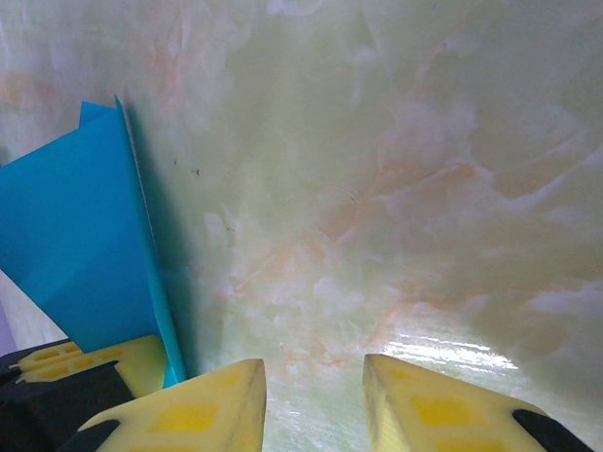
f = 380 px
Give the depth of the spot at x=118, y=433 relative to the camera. Roughly 61 millimetres.
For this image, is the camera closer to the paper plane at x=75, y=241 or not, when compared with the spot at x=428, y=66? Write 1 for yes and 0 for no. 0
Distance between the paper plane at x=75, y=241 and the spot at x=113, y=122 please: Roughly 61 millimetres.
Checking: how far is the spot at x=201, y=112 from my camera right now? Roughly 150 millimetres.
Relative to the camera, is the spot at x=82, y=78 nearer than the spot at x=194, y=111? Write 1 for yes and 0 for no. 0
